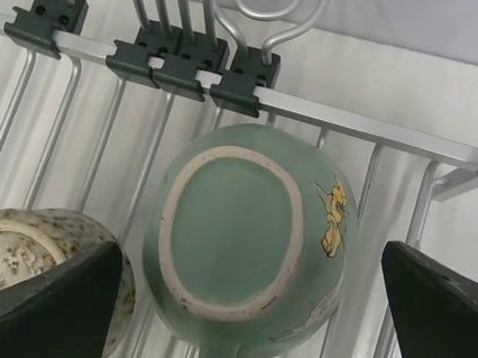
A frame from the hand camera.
How far from the camera would you say the mint mug near (251, 235) is (m)? Roughly is fine.
Answer: 0.13m
Forward distance along the approach axis, fingertips to the yellow motif near (336, 199) (m)? Roughly is fine.
Answer: 0.01m
Give the horizontal offset in the image from the fingertips to the yellow motif near (336, 199). Answer in m. Roughly is fine.
Answer: right by 0.03m
